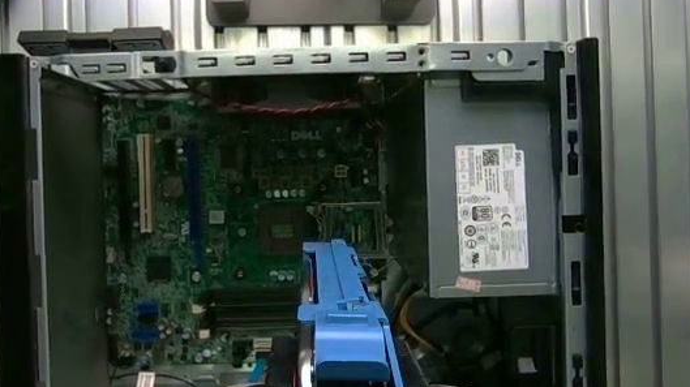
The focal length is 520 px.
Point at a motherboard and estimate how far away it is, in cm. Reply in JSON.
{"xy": [217, 193], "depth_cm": 45.6}
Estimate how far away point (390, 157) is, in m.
0.436
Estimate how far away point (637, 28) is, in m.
0.475
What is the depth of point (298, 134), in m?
0.456
